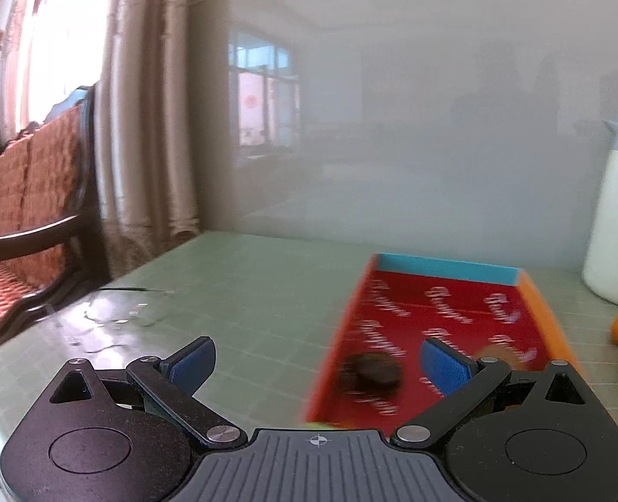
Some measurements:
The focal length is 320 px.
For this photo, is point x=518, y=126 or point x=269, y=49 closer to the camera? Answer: Point x=518, y=126 is closer to the camera.
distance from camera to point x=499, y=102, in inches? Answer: I'd estimate 15.5 in.
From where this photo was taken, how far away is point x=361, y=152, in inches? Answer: The camera is 20.1 in from point x=361, y=152.
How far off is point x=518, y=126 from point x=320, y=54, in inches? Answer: About 13.6 in apart.
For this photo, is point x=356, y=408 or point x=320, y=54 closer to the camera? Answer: That's point x=356, y=408.
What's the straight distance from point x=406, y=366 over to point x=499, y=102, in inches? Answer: It comes to 16.3 in.
